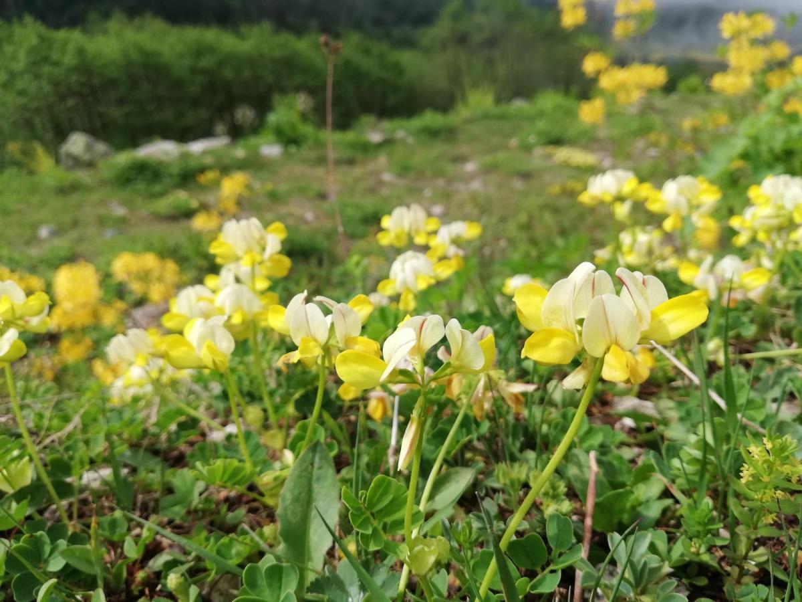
### What's the distance between the flower cluster at (x=603, y=321) and the green stem at (x=434, y=477) in cm?
About 4.6 cm, straight-line.

### What's the distance between the spot at pixel (x=620, y=318) and the grass blade at (x=190, y=546) in cm?
About 8.6 cm, straight-line.

### What's the distance between the green leaf at (x=303, y=514) and the spot at pixel (x=712, y=280) in cm?
About 15.2 cm, straight-line.

### What's the distance between the spot at pixel (x=97, y=448) and the spot at pixel (x=303, y=320) in cm?
About 9.6 cm, straight-line.

### quick q: the flower cluster at (x=603, y=321) under 5 cm from the cam? Write 1 for yes and 0 for no.
0

### How far away does the grass blade at (x=190, y=546) sit from the point where this was shot in cm?
Looks like 13.7 cm.

